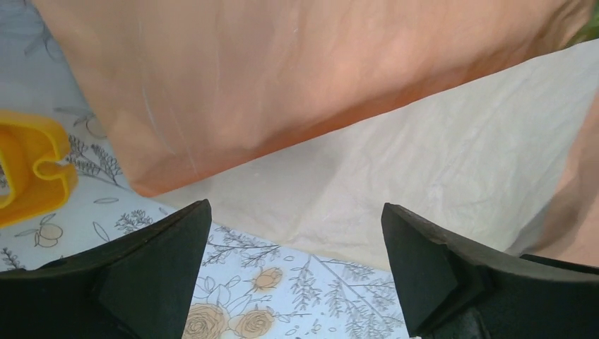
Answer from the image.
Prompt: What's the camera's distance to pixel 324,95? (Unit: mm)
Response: Close to 184 mm.

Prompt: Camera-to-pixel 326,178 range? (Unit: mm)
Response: It's roughly 204 mm from the lens.

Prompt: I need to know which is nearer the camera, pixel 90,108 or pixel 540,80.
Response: Pixel 90,108 is nearer.

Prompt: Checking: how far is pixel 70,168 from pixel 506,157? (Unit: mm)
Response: Just about 290 mm.

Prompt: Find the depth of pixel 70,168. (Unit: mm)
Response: Somewhere near 129 mm.

